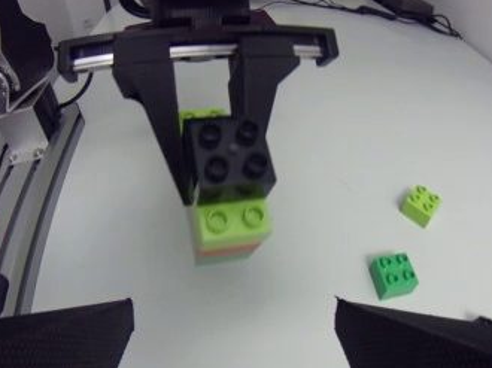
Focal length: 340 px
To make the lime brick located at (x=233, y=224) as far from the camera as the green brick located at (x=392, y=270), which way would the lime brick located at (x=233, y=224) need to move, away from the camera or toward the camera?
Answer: away from the camera
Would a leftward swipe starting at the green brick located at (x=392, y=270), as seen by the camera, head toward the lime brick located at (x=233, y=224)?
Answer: yes
